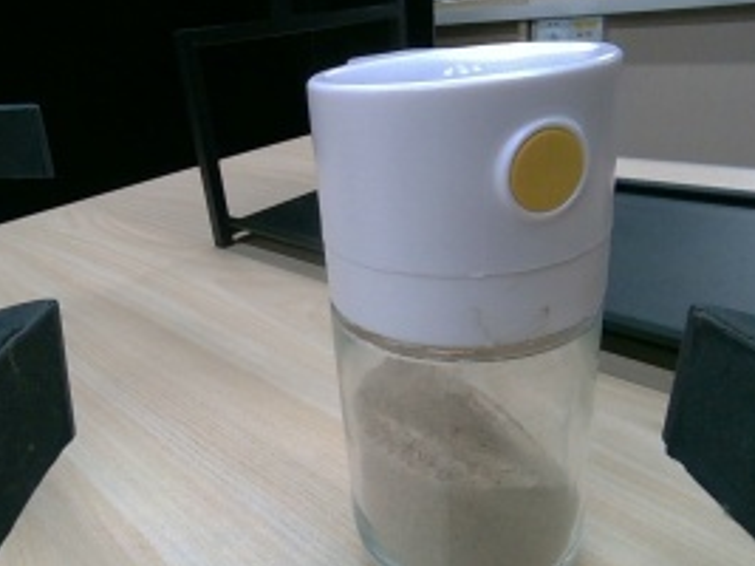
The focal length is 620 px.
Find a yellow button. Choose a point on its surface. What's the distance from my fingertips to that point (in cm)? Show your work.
Where the fingertips would meet: at (356, 313), depth: about 11.2 cm
Yellow button: at (547, 162), depth: about 10.5 cm
Ahead = object depth - fingertip depth = 10.5 - 11.2 = -0.7 cm
Right of the fingertips: about 3.2 cm
Down from the fingertips: about -2.6 cm
Straight-line distance = sqrt(ahead^2 + right^2 + down^2) = sqrt((-0.7)^2 + 3.2^2 + (-2.6)^2) = 4.2 cm
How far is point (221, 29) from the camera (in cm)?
38.0
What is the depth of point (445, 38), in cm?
181.5
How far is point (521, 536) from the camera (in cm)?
14.1
